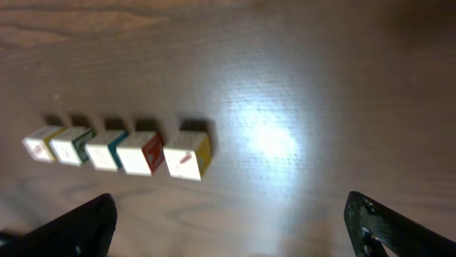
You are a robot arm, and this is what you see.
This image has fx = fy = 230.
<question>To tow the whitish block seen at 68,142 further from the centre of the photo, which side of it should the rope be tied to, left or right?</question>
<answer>Left</answer>
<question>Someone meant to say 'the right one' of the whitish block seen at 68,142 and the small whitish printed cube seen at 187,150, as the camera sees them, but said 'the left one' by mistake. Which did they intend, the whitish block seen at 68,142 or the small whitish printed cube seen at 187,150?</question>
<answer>The small whitish printed cube</answer>
